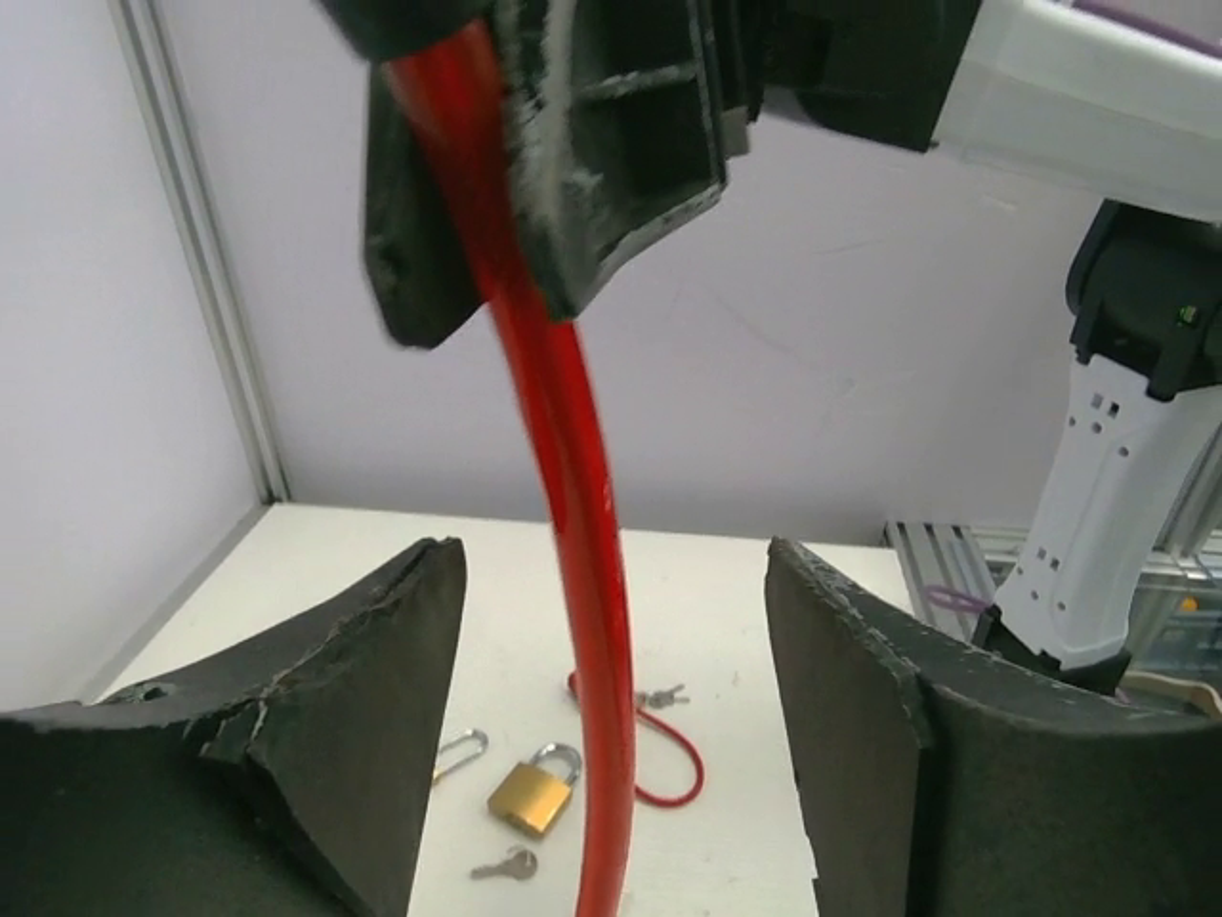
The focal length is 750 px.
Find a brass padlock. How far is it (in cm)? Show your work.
Location: (531, 797)
Opposite edges: (516, 768), (566, 806)
Size in pixels = √((566 − 516)² + (806 − 768)²) = 63 px
Real size ≈ 4.6 cm
Depth = focal length × real size / size in pixels = 750 × 4.6 / 63 = 54.8 cm
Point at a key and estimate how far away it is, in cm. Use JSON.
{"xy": [520, 864], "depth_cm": 50.0}
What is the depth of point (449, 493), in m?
0.881
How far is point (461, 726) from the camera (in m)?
0.599
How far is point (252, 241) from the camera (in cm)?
74.9
